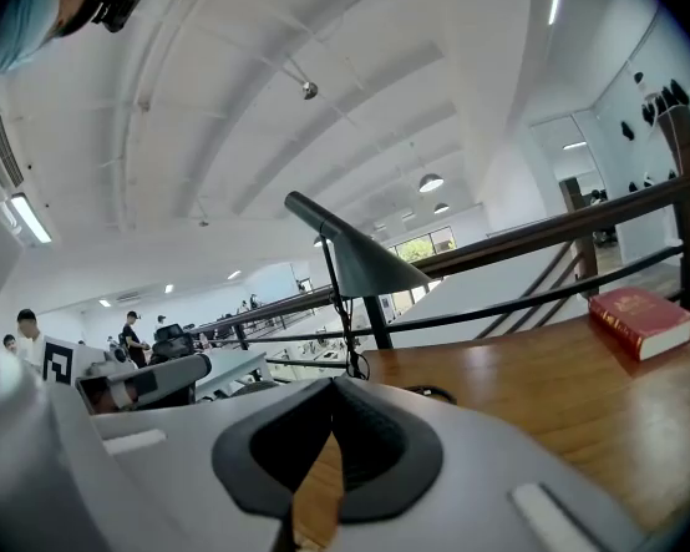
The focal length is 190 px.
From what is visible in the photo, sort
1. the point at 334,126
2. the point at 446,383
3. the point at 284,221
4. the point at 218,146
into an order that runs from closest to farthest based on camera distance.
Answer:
1. the point at 446,383
2. the point at 218,146
3. the point at 334,126
4. the point at 284,221

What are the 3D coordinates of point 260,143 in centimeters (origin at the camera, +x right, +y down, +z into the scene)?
(-163.8, -268.3, 315.6)

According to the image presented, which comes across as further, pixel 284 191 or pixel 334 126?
pixel 284 191

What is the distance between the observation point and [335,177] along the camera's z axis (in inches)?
206.90

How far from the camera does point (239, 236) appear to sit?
17.165ft

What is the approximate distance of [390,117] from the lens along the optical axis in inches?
135.03

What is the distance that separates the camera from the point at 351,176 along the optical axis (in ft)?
17.314

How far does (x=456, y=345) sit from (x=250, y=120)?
4030 millimetres

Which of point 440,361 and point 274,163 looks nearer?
point 440,361

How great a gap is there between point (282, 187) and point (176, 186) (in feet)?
8.787

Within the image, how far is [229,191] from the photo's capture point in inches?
158.92

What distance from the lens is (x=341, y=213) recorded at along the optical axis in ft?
23.461

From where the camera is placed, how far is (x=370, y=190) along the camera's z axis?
6.052m

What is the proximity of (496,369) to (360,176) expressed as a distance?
19.591ft

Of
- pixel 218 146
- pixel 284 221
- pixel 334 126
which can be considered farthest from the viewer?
pixel 284 221

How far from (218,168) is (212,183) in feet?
1.609

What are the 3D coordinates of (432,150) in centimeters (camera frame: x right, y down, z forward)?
(253.6, -360.2, 463.9)

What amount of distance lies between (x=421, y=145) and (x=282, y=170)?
3700 mm

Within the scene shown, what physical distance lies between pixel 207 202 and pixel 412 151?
5.599 meters

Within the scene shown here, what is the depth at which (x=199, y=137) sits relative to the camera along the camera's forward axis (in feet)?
7.482

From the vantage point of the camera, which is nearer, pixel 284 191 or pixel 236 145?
pixel 236 145

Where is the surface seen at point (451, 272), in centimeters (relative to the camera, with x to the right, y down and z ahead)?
(38.6, -1.7, 63.8)

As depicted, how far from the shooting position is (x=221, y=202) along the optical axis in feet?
13.850
